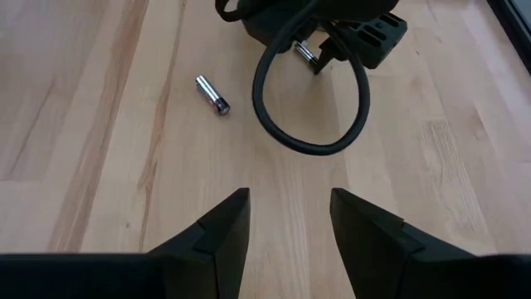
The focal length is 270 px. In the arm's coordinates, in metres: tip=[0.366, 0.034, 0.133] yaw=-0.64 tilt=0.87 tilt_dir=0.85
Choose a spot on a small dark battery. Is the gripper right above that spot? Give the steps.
Small dark battery: pixel (205, 87)
Where the gripper would land: (264, 252)
Gap right in the image ≈ -0.065 m
Gap up in the image ≈ 0.163 m
Image right, in the arm's axes = (cos(yaw), sin(yaw)) = (cos(-0.64), sin(-0.64)) = (0.802, -0.597)
Image up, in the arm's axes = (-sin(yaw), cos(yaw)) = (0.597, 0.802)
Move = gap right · image right + gap up · image up = -0.065 · (0.802, -0.597) + 0.163 · (0.597, 0.802) = (0.045, 0.170) m
Goal = tip + move = (0.366, 0.034) + (0.045, 0.170) = (0.411, 0.204) m
Distance to move = √(0.045² + 0.170²) = 0.176 m
Lined up (within 0.02 m)? 0.176 ≥ 0.02, so no
